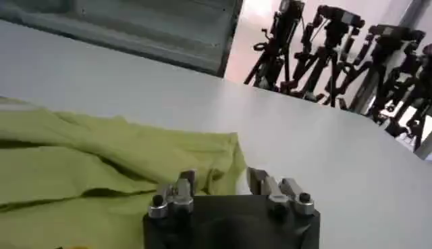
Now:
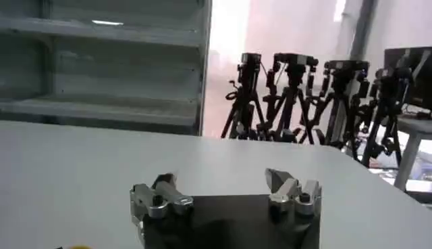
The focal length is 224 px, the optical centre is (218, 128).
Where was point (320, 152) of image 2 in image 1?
[352, 119]
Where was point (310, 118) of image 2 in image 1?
[337, 86]
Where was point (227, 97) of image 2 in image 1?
[255, 48]
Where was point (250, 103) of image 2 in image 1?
[280, 57]
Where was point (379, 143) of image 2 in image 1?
[403, 125]
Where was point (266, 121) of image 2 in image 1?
[291, 80]
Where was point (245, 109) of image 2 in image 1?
[273, 63]
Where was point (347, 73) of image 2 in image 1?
[393, 42]
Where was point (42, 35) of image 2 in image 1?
out of view
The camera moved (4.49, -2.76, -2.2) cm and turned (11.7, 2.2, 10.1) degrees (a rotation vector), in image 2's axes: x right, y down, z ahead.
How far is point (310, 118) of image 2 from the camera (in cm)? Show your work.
Match in image 1: (337, 86)
Lens distortion: small
With the camera's turn undone = (337, 86) rotated by (-11.7, -2.2, -10.1) degrees = (319, 114)
Disparity in x = 319 − 310 = 9 px, too small to triangulate
Depth ≈ 140.7 cm
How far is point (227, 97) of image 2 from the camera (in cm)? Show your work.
Match in image 1: (255, 48)
Lens distortion: small
With the camera's turn undone = (255, 48) rotated by (-11.7, -2.2, -10.1) degrees = (235, 93)
Disparity in x = 235 − 227 = 8 px, too small to triangulate
Depth ≈ 135.4 cm
